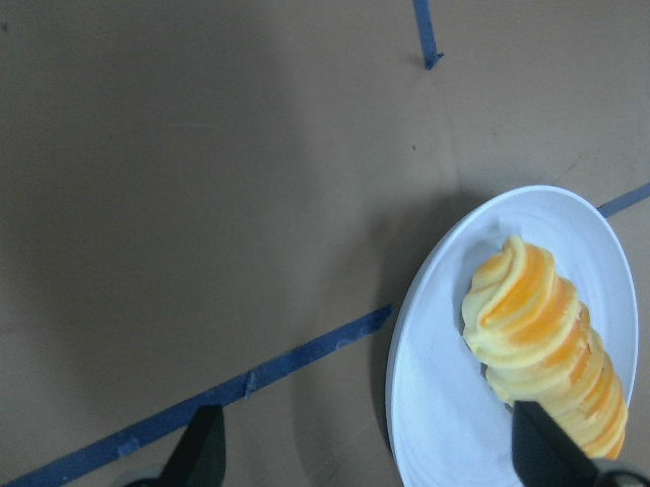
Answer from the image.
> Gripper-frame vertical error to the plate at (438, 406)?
down by 4.0 cm
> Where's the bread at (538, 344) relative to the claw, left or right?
right
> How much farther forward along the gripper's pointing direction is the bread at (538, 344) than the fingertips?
6.9 cm
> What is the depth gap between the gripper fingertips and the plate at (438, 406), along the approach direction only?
9.0 cm
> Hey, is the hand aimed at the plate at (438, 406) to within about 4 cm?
no
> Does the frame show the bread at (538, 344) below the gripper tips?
no
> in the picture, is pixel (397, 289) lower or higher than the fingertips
higher
